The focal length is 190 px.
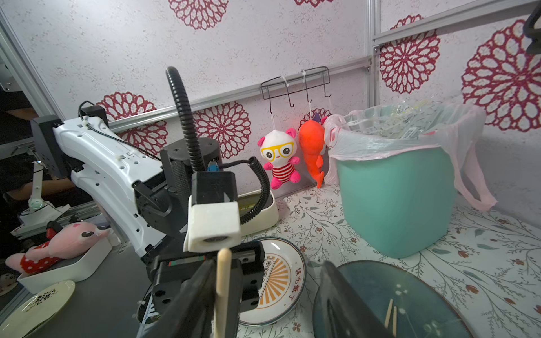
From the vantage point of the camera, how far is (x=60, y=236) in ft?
1.761

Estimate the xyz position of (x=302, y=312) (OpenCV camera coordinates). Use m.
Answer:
(0.065, 0.258, 0.354)

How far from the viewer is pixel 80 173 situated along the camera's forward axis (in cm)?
34.5

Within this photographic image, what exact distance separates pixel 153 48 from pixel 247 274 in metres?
0.629

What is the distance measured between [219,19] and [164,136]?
1.247 feet

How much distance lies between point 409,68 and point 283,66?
0.401 metres

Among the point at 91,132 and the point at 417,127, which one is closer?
the point at 91,132

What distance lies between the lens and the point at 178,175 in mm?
203

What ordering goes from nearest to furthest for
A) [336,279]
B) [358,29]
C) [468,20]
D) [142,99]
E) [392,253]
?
1. [336,279]
2. [392,253]
3. [468,20]
4. [142,99]
5. [358,29]

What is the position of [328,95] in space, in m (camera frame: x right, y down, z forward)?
(0.220, -0.241, 0.692)

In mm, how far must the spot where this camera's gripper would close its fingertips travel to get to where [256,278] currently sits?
111

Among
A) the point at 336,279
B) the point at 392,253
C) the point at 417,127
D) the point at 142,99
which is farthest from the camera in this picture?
the point at 142,99

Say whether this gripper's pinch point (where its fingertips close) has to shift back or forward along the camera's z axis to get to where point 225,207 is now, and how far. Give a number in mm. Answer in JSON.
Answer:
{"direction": "forward", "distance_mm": 31}

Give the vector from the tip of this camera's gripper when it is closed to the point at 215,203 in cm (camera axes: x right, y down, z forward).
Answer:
(-3.6, -2.7, 3.1)

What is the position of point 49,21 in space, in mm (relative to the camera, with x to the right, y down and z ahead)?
(-552, -339, 474)

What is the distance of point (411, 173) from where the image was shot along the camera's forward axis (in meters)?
0.307

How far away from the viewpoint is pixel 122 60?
535mm

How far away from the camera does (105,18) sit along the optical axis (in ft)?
1.633

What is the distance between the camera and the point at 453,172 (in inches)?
12.29

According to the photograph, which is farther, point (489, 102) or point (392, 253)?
point (489, 102)

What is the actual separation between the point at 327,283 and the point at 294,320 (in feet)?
1.116

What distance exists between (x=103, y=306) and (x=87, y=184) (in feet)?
1.048

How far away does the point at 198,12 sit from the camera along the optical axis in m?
0.543

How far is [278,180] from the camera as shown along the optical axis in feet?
2.216

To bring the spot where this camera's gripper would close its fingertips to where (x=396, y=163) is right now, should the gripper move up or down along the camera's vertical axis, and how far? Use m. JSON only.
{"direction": "up", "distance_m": 0.054}

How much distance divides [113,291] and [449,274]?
773 millimetres
